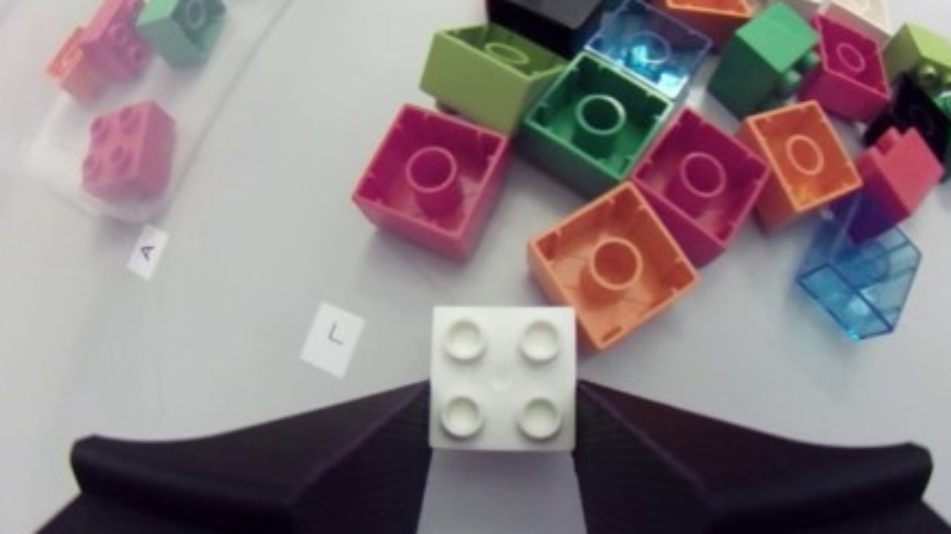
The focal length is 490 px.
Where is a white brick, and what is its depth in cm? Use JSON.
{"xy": [504, 377], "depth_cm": 10.3}
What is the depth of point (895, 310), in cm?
10.8
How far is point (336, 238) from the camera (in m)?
0.143
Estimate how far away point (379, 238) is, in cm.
14.2
